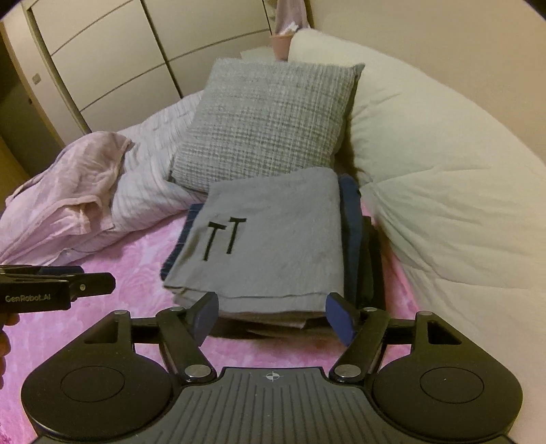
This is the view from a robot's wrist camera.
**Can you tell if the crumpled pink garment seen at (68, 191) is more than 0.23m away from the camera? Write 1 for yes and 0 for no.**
1

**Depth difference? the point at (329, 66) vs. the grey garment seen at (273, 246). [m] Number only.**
0.144

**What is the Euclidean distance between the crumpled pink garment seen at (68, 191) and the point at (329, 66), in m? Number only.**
0.768

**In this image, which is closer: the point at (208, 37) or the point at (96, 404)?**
point at (96, 404)

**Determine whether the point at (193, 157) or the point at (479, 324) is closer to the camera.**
point at (479, 324)

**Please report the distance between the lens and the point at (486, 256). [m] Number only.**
0.232

